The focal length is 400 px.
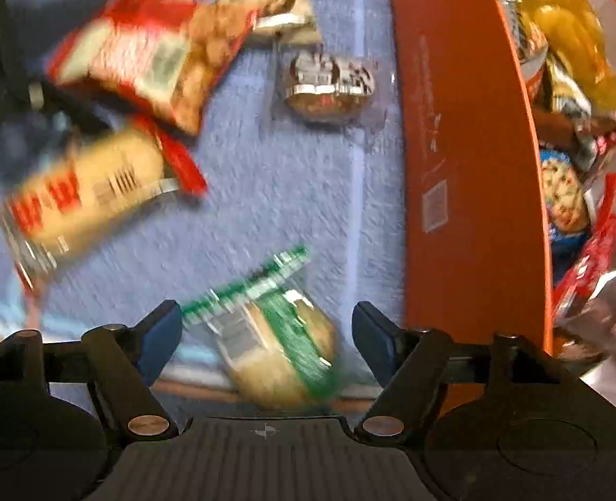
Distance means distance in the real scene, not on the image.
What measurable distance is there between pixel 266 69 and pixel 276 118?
0.104ft

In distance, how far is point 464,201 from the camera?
0.149 m

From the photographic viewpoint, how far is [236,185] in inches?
7.51

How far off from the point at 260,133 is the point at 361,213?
0.217 feet

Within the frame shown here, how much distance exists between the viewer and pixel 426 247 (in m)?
0.179

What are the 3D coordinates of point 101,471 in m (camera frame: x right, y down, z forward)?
(-0.028, 0.033, 0.045)

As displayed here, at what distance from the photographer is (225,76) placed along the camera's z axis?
7.89 inches

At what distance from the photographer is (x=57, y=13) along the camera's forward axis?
18.5 cm

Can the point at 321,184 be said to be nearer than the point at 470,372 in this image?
No

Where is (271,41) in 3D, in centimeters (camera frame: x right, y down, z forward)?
(-1.9, -11.7, 20.3)

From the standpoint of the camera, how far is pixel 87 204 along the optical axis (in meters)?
0.151

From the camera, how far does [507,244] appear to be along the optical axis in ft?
0.396

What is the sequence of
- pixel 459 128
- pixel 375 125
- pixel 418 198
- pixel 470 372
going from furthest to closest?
pixel 375 125, pixel 418 198, pixel 459 128, pixel 470 372

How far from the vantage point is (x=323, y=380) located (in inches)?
6.38

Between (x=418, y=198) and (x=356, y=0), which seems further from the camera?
(x=356, y=0)

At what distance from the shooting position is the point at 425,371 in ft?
0.256

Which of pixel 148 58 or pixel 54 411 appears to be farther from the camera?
pixel 148 58

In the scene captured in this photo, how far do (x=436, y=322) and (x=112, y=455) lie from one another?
14.3cm

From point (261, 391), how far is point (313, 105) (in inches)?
5.27

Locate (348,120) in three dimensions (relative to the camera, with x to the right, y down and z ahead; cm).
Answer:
(2.2, -6.7, 20.0)

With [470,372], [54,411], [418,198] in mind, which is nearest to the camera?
[54,411]

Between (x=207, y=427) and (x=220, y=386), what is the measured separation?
0.122 m

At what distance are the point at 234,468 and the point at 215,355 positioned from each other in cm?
12.9
